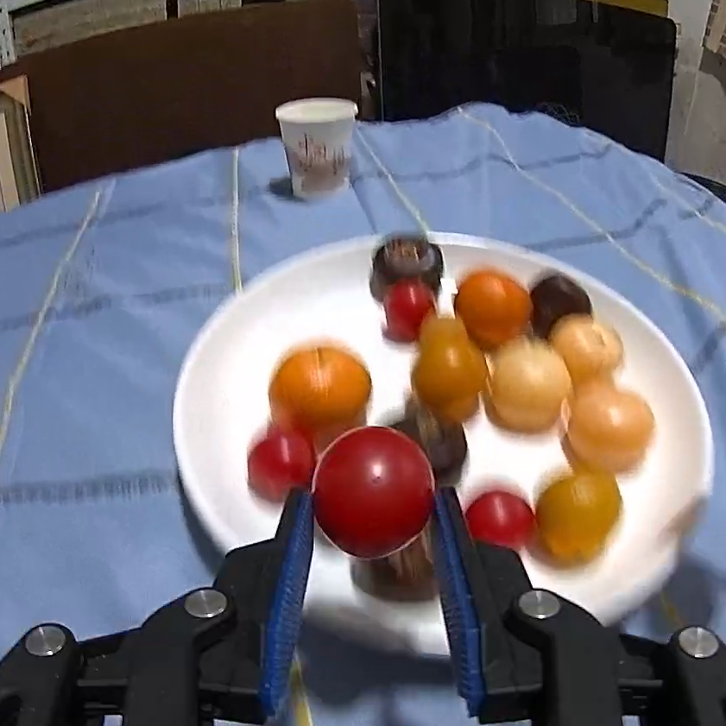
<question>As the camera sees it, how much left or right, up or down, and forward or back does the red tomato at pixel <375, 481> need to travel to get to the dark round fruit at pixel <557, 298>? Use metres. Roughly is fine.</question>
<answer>Right 0.10 m; up 0.07 m; forward 0.17 m</answer>
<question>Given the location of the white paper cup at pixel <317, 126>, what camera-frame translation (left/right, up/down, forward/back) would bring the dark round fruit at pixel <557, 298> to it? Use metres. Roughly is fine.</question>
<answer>Left 0.15 m; up 0.17 m; forward 0.14 m</answer>
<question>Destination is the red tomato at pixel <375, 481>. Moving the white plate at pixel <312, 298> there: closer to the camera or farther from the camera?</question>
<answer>Closer</answer>
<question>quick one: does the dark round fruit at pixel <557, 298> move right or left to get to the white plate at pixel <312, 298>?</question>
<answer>Left</answer>
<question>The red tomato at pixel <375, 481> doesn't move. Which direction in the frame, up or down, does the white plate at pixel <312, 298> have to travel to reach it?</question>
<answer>Down</answer>
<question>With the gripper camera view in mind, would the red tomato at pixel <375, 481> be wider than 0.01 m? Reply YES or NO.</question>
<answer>YES</answer>
